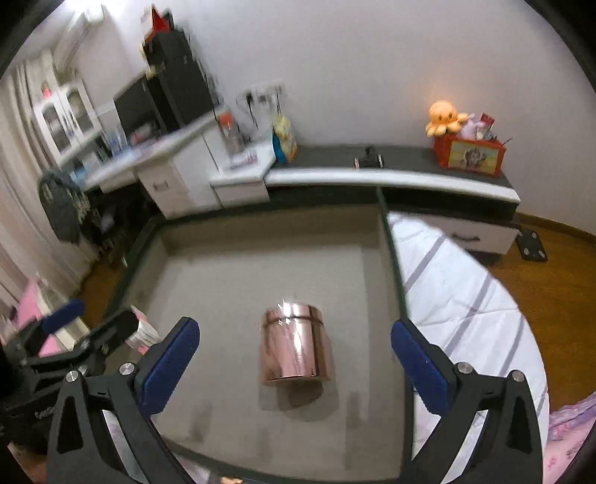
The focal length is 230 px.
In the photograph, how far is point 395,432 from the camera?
112 mm

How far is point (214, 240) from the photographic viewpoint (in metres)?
0.272

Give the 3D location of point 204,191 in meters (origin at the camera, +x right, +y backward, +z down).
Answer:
(-0.441, -1.050, -0.314)

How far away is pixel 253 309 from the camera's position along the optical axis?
0.208 meters

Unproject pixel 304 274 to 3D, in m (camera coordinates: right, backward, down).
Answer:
(0.011, -0.222, 0.018)

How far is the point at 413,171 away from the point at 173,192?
3.546 ft

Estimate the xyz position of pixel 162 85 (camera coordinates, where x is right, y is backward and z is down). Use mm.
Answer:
(-604, -715, -786)

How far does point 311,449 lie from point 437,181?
3.082ft

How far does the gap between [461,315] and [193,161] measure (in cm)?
111.9

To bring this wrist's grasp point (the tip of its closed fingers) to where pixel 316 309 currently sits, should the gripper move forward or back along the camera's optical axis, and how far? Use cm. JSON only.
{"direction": "forward", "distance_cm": 3.0}

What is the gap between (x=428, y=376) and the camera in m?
0.066

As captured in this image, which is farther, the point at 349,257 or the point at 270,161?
the point at 270,161

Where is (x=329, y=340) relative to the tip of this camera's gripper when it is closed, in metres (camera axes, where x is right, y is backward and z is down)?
(0.028, -0.043, 0.031)

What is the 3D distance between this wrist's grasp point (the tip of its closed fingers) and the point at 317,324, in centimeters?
3.0

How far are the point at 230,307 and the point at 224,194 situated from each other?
39.49 inches

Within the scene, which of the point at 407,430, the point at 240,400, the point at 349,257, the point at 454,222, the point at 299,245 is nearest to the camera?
the point at 407,430

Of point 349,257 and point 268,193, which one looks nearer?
point 349,257

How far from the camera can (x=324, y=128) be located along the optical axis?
3.456 feet

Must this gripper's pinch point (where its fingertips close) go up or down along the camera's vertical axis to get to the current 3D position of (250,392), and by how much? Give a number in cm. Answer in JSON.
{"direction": "down", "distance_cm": 7.2}

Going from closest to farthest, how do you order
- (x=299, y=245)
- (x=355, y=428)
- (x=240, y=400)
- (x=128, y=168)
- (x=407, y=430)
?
1. (x=407, y=430)
2. (x=355, y=428)
3. (x=240, y=400)
4. (x=299, y=245)
5. (x=128, y=168)

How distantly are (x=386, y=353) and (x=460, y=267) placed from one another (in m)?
0.116

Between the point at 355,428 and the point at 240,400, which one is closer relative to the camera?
the point at 355,428

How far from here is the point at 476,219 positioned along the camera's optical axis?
0.734m

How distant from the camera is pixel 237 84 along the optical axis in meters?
0.958

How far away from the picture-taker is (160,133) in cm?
108.7

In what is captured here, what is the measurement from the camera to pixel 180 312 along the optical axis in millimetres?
224

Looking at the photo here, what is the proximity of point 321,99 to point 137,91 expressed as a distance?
1.130 meters
